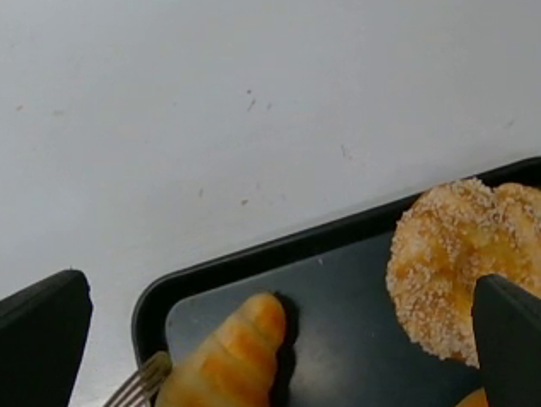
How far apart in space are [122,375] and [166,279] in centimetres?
8.4

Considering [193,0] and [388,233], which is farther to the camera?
[193,0]

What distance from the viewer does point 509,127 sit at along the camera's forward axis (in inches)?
18.87

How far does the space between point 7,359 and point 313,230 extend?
0.373 meters

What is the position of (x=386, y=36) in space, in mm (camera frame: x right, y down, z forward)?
(91, -130, 519)

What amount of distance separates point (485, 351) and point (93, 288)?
0.440 m

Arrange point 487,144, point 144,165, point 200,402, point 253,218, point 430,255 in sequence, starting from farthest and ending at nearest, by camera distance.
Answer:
point 144,165, point 253,218, point 487,144, point 200,402, point 430,255

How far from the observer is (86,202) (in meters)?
0.554

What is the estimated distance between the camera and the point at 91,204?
552mm

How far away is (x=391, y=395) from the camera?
458 millimetres

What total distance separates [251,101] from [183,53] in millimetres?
76

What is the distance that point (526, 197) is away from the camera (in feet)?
1.280

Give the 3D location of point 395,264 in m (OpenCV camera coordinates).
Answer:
(0.076, 0.037, 0.404)

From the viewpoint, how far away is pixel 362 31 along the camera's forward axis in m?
0.525

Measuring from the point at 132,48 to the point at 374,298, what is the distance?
29.4cm

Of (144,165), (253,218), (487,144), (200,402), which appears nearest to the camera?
(200,402)

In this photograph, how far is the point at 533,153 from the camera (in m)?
0.471

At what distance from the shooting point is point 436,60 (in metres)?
0.505

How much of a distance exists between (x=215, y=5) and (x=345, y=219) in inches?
8.69

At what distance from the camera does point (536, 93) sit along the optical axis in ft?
1.573

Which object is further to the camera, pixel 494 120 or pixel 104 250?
pixel 104 250

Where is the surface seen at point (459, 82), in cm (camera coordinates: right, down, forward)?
(14.2, -9.0, 49.6)

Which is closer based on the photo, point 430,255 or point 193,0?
point 430,255
